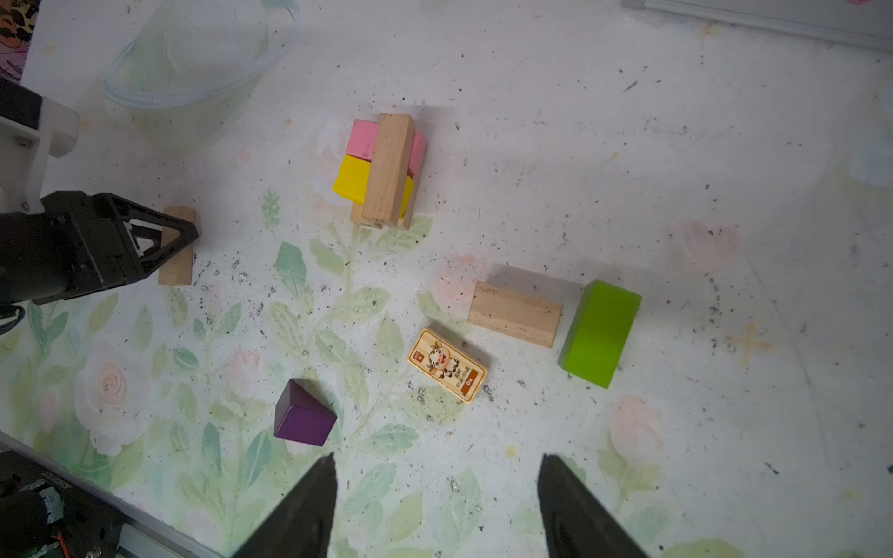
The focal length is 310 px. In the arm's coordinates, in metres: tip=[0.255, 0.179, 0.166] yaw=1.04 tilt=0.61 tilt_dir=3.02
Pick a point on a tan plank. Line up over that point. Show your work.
Tan plank: pixel (525, 316)
Going straight down, the gripper lands at: (487, 381)
Error right in the image ≈ 0.030 m
Error up in the image ≈ 0.046 m
Image right, in the arm's axes = (cos(yaw), sin(yaw)) = (cos(1.04), sin(1.04)) = (0.506, 0.862)
Image up, in the arm's axes = (-sin(yaw), cos(yaw)) = (-0.862, 0.506)
Move = error right × image right + error up × image up = 0.030 × (0.506, 0.862) + 0.046 × (-0.862, 0.506) = (-0.024, 0.049) m
Target = tip + move = (0.255, 0.179) + (-0.024, 0.049) = (0.231, 0.228) m
Distance to move = √((-0.024)² + 0.049²) = 0.055 m
Lined up to begin with (within 0.02 m)? 0.055 ≥ 0.02, so no
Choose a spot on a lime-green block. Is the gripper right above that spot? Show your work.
Lime-green block: pixel (609, 305)
Going straight down, the gripper lands at: (487, 381)
Error right in the image ≈ 0.082 m
Error up in the image ≈ 0.053 m
Image right, in the arm's axes = (cos(yaw), sin(yaw)) = (cos(1.04), sin(1.04)) = (0.506, 0.862)
Image up, in the arm's axes = (-sin(yaw), cos(yaw)) = (-0.862, 0.506)
Move = error right × image right + error up × image up = 0.082 × (0.506, 0.862) + 0.053 × (-0.862, 0.506) = (-0.004, 0.098) m
Target = tip + move = (0.255, 0.179) + (-0.004, 0.098) = (0.251, 0.277) m
Distance to move = √((-0.004)² + 0.098²) = 0.098 m
Lined up (within 0.02 m)? 0.098 ≥ 0.02, so no
